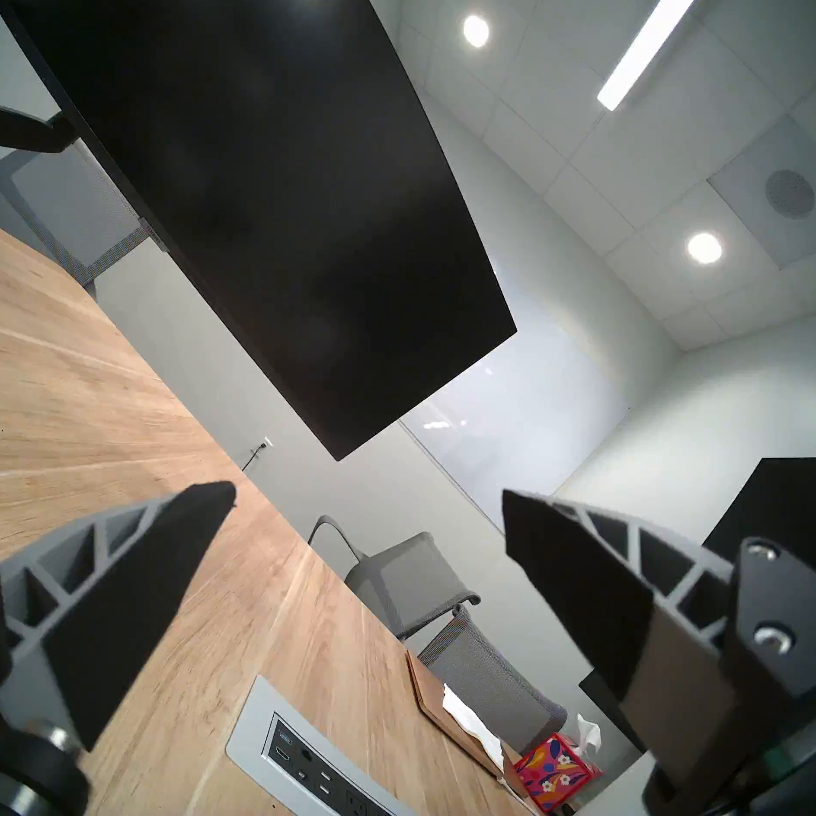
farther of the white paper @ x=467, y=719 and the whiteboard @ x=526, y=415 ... the whiteboard
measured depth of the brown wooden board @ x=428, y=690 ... 697 millimetres
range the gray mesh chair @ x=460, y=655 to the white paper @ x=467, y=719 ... 218 millimetres
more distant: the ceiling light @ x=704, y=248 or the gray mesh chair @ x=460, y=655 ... the ceiling light
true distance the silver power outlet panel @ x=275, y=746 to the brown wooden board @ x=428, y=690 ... 506 millimetres
